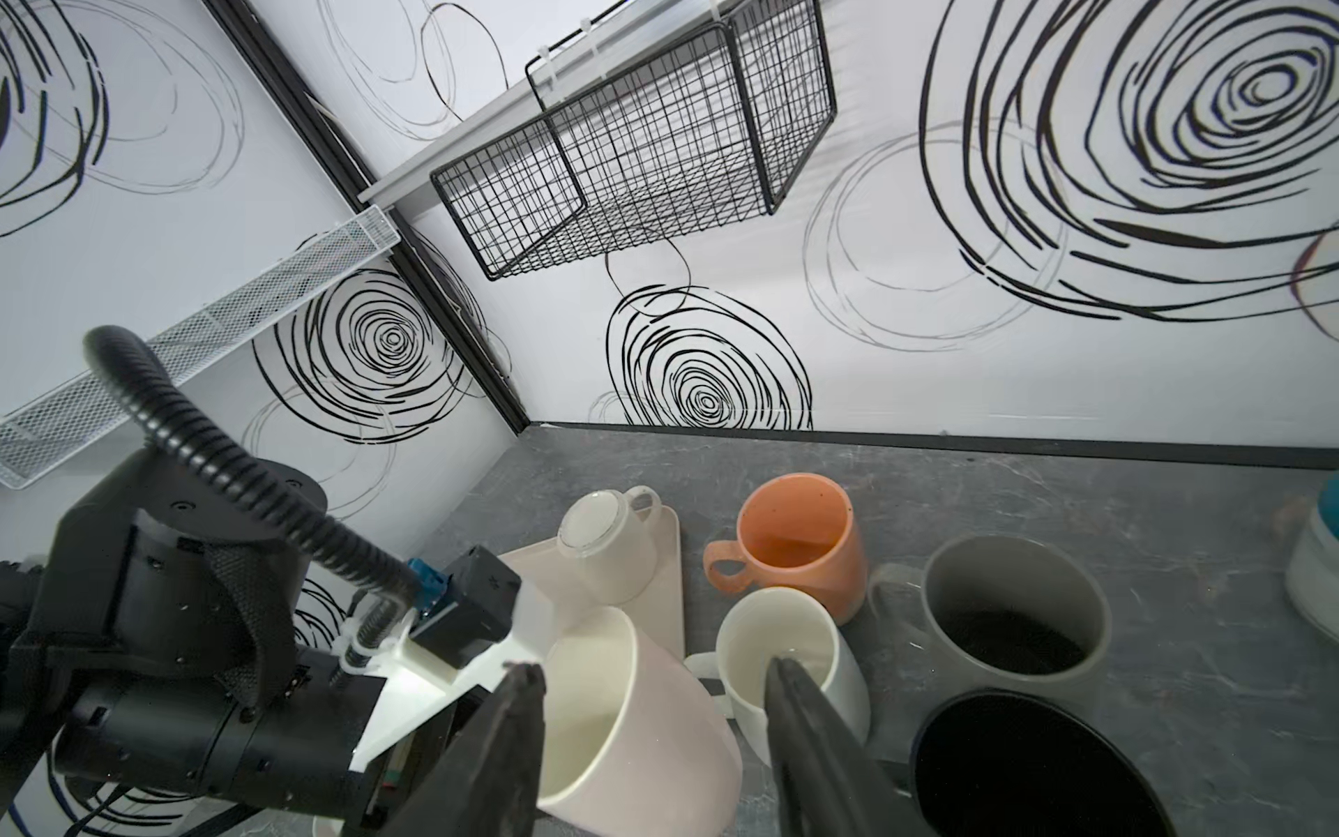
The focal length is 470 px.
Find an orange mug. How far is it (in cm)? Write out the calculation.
Pixel: (797, 547)
Edge pixels: (781, 586), (812, 474)
Span in the image = √((812 − 781)² + (586 − 474)²) = 116 px
Actual span ≈ 9.5 cm
Distance = focal length × actual span ÷ span in the image = 470 × 9.5 ÷ 116 = 38.5 cm
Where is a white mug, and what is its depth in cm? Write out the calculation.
Pixel: (607, 545)
Edge pixels: (557, 539), (654, 547)
Span in the image = √((654 − 557)² + (547 − 539)²) = 97 px
Actual span ≈ 9.9 cm
Distance = focal length × actual span ÷ span in the image = 470 × 9.9 ÷ 97 = 48.0 cm
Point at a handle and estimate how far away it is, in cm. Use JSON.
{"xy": [722, 550], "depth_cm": 38.0}
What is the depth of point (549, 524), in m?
0.638
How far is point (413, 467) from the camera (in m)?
0.790
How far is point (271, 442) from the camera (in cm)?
64.4
